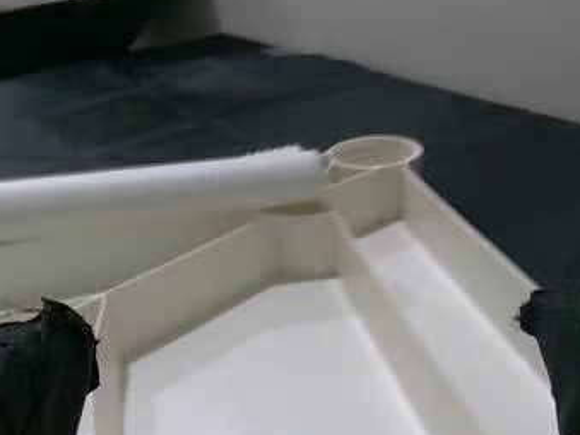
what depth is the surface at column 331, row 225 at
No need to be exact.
That's 36 cm.
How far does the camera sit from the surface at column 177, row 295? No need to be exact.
Approximately 32 cm.
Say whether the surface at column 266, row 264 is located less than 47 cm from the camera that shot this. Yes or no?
Yes.
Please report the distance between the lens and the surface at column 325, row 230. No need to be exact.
It's roughly 36 cm from the lens.
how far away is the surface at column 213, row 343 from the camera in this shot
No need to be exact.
That's 30 cm.
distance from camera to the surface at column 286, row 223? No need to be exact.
The depth is 36 cm.
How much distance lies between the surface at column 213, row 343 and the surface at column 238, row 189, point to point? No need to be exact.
approx 9 cm
